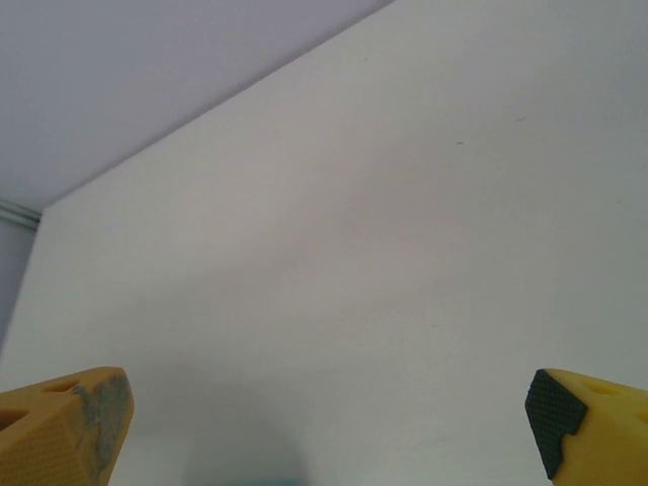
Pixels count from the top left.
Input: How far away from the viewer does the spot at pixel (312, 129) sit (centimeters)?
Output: 45.8 cm
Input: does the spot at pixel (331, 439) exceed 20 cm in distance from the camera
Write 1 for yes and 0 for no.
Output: 1
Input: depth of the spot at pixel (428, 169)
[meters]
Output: 0.356 m
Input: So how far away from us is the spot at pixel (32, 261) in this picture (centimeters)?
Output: 74.7 cm
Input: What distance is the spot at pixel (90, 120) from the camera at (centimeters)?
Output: 60.9 cm
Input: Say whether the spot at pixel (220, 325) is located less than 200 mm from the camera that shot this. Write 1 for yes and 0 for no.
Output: 0
